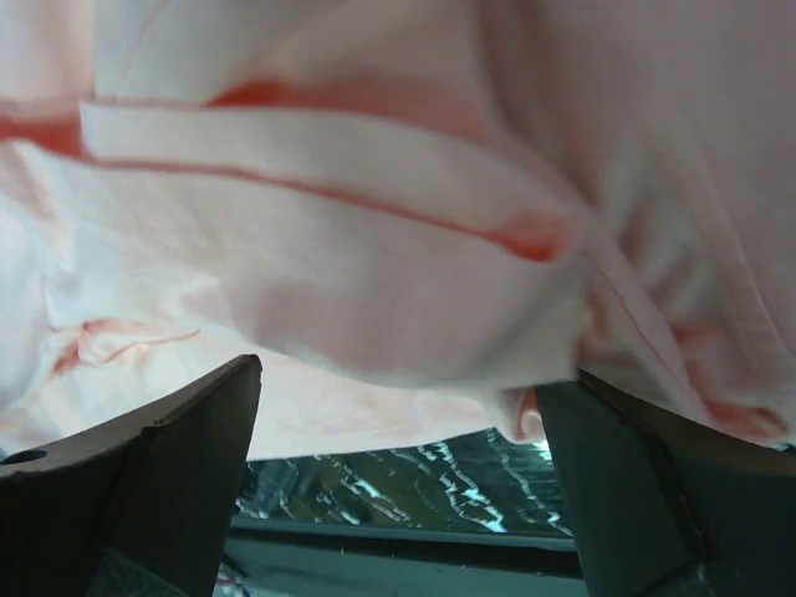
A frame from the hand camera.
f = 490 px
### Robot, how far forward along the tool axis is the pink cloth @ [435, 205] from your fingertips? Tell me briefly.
Around 0.8 centimetres forward.

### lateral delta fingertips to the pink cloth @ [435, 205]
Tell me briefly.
0.9 centimetres to the right.

